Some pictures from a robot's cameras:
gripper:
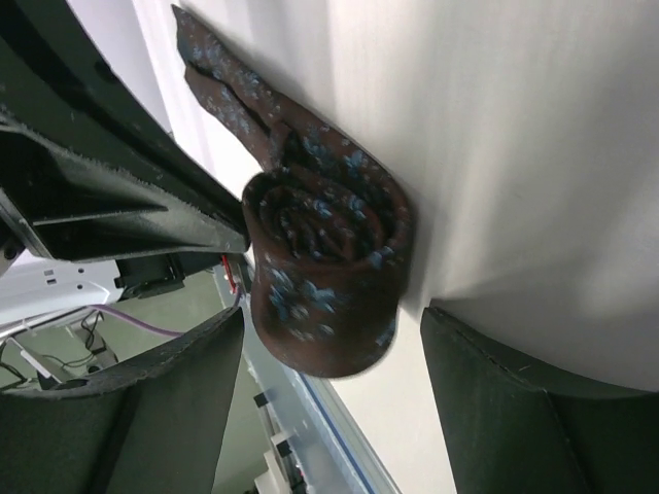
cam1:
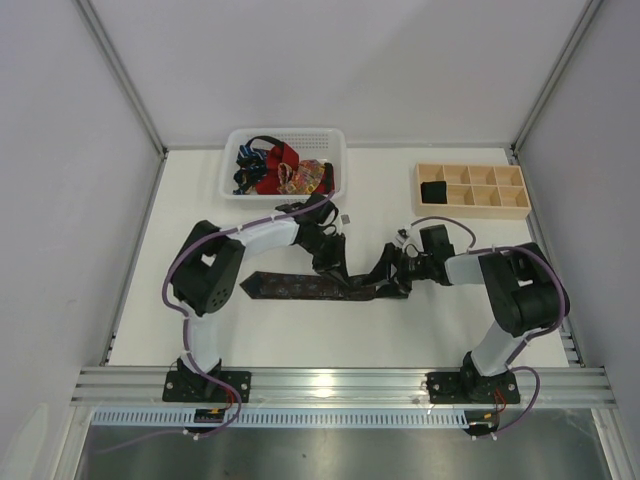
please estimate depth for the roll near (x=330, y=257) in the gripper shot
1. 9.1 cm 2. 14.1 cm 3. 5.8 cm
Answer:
2.
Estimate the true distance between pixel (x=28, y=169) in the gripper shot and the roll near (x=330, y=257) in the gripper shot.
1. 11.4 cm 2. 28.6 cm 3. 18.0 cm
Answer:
1.
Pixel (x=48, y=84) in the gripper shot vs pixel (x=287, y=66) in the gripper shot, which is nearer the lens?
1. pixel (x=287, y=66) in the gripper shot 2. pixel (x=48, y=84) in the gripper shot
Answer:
2.
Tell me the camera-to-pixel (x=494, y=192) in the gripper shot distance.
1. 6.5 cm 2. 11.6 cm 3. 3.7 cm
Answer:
2.
